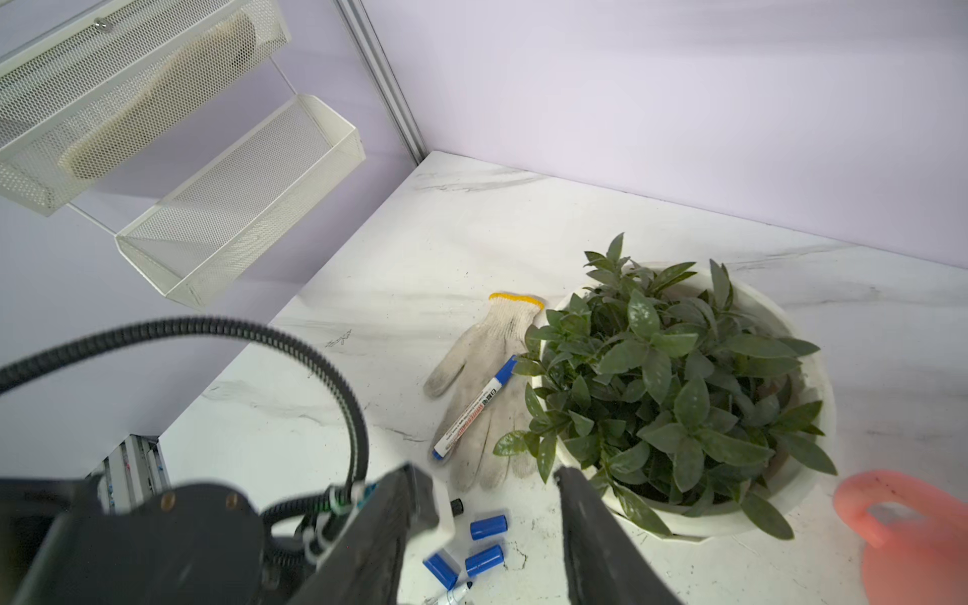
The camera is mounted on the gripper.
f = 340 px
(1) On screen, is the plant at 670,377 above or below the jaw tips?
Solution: Above
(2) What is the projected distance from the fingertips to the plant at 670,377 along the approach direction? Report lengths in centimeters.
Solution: 6.6 cm
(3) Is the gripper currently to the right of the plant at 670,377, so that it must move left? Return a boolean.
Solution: False
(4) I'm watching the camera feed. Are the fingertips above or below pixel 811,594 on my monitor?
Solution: Above
